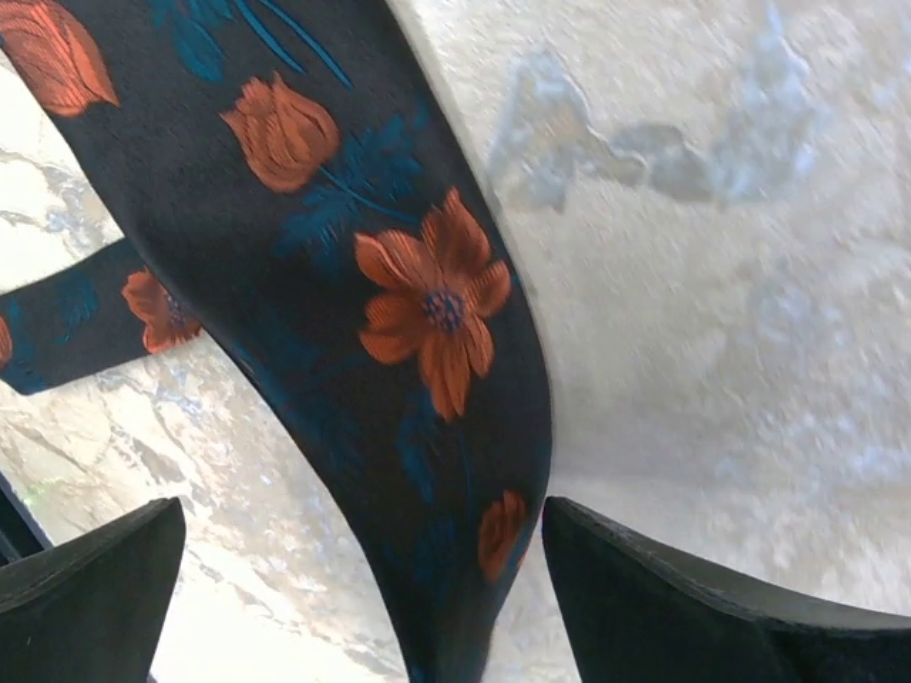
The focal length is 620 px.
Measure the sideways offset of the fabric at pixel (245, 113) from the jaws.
About 0.019 m left, I think.
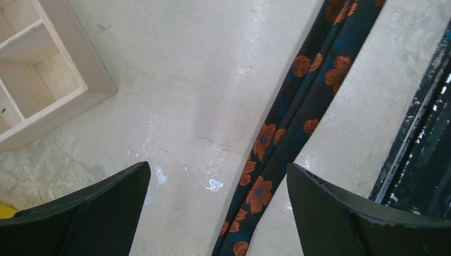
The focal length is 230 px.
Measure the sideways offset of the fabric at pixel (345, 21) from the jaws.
About 0.133 m right, I think.
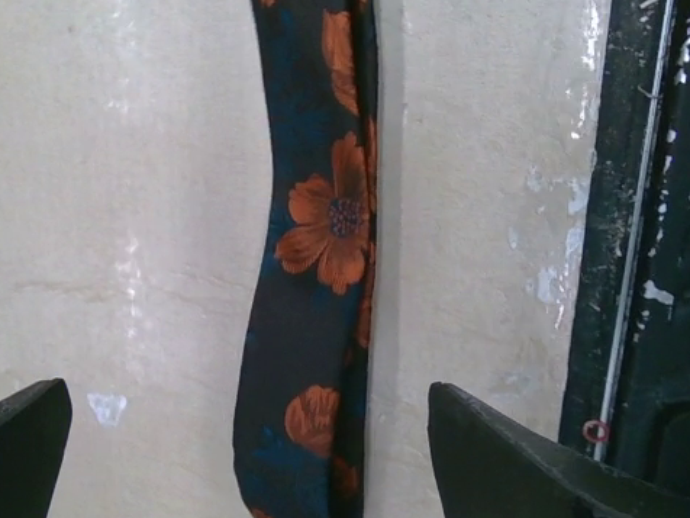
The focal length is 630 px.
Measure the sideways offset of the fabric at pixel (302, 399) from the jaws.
About 0.016 m right, I think.
